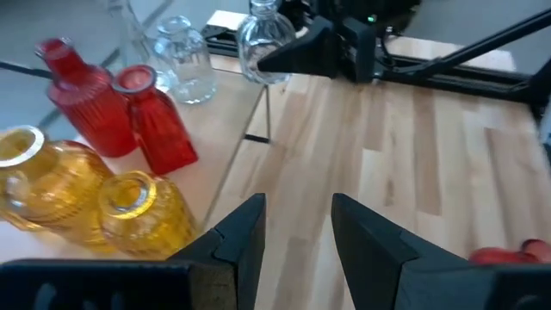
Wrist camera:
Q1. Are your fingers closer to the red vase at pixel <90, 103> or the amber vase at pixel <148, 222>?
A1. The amber vase

